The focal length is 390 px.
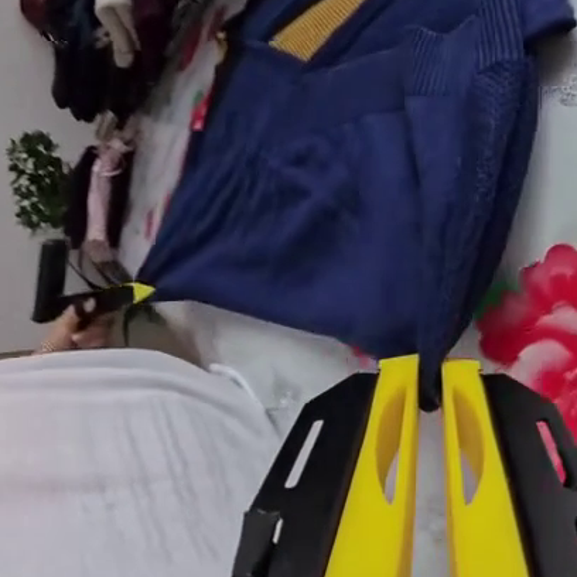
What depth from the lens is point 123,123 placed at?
1.313 metres

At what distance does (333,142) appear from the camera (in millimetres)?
320

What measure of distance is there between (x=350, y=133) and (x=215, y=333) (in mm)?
301

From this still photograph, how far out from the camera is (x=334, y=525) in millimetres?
65

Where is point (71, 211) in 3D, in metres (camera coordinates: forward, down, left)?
(1.242, -0.268, 0.713)

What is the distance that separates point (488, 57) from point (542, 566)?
0.775ft

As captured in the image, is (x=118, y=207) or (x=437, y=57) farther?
(x=118, y=207)

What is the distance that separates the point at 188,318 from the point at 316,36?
0.409 meters

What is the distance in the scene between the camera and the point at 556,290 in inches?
6.55

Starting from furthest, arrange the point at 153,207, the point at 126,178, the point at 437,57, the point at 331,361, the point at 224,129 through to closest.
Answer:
the point at 126,178, the point at 153,207, the point at 224,129, the point at 331,361, the point at 437,57

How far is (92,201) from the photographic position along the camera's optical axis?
118.4 centimetres

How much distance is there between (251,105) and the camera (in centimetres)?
46.5

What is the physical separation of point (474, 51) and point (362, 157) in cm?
11.1

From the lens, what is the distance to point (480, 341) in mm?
203

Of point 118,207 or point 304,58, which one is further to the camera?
point 118,207

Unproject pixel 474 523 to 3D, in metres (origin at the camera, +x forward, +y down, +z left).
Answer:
(0.057, 0.042, -0.032)

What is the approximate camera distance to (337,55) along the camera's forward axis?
13.13 inches

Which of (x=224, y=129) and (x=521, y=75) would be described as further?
(x=224, y=129)

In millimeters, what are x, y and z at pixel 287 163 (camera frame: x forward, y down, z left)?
(367, -115, 4)

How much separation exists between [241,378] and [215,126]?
0.344m

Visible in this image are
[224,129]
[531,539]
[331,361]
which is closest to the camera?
[531,539]

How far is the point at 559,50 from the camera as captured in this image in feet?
0.558

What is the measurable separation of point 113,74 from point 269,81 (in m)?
0.842
